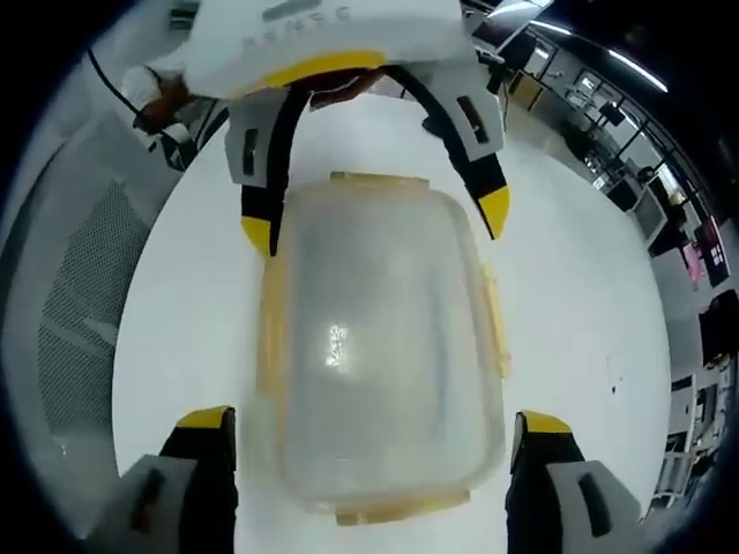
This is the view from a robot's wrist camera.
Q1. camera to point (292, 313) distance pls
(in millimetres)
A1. 171 mm.

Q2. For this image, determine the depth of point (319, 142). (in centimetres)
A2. Roughly 25.2 cm.

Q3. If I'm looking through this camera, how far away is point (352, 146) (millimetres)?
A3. 257 mm.

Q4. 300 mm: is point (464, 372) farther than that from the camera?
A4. no

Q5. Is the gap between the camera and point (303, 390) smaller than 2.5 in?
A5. no

